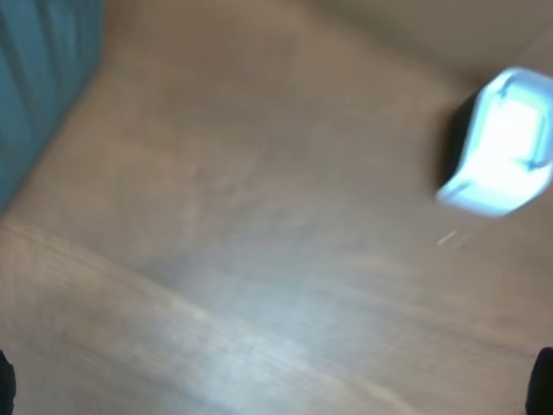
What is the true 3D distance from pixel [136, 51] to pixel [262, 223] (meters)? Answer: around 0.230m
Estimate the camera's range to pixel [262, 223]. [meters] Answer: around 0.478m
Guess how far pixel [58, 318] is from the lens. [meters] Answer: around 0.404m
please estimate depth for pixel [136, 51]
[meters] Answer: around 0.503m
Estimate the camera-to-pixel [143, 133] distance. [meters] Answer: around 0.476m
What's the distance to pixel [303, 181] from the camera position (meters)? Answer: around 0.504m
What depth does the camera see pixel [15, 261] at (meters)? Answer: around 0.409m
